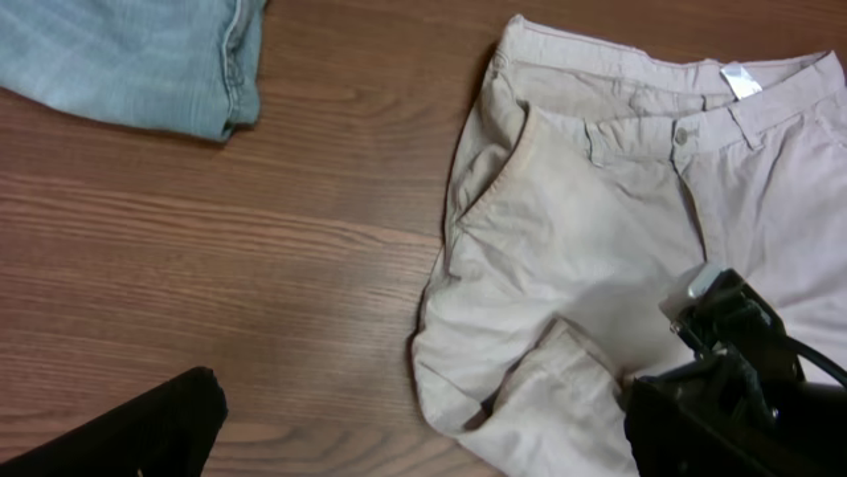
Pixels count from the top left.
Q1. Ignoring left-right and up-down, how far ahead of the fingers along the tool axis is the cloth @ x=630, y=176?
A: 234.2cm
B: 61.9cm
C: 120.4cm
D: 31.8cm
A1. D

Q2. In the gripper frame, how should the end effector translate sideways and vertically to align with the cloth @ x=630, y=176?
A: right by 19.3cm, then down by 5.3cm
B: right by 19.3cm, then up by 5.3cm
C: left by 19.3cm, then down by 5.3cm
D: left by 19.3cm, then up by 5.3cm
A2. A

